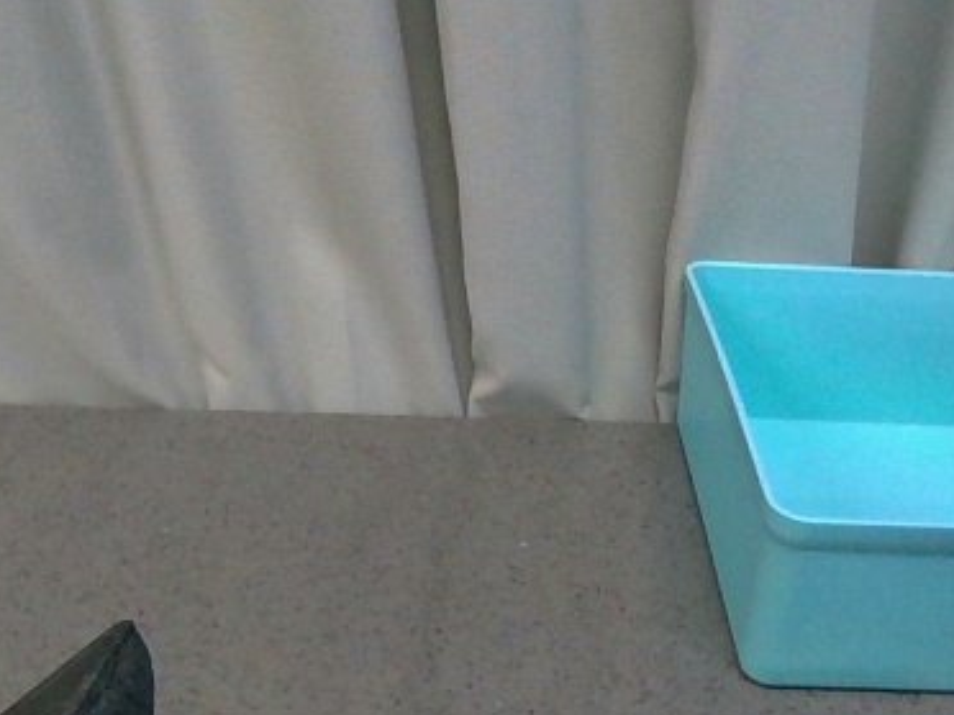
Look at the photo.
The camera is 335mm above the table.
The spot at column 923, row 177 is 156mm above the table.
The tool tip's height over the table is 263mm.
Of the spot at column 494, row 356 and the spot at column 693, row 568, the spot at column 693, row 568 is lower.
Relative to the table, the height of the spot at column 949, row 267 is 105mm.
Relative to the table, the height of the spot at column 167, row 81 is 201mm.
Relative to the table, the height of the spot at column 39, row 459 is 0mm.
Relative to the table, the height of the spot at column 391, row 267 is 102mm.
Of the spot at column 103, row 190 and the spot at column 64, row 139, the spot at column 64, row 139 is higher.
